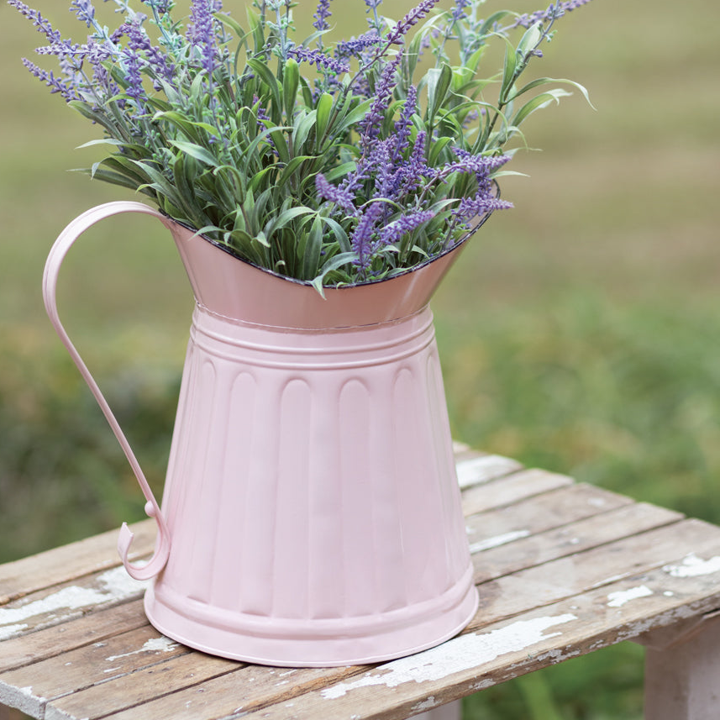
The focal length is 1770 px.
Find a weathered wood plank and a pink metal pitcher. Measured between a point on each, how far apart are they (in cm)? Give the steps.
Weathered wood plank: pixel (41, 643), depth ≈ 106.1 cm
Pink metal pitcher: pixel (302, 466), depth ≈ 100.7 cm
Offset across the image ≈ 19.2 cm
Depth offset = 106.1 - 100.7 = 5.4 cm
Total distance = √(offset across the image² + depth offset²) = √(19.2² + 5.4²) = 19.9 cm
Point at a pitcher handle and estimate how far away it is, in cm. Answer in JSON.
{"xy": [97, 392], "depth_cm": 101.0}
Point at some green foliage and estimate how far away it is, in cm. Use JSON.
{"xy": [304, 108], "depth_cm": 101.4}
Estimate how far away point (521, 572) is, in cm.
115.3
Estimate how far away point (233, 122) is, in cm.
97.9
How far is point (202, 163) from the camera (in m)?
0.993
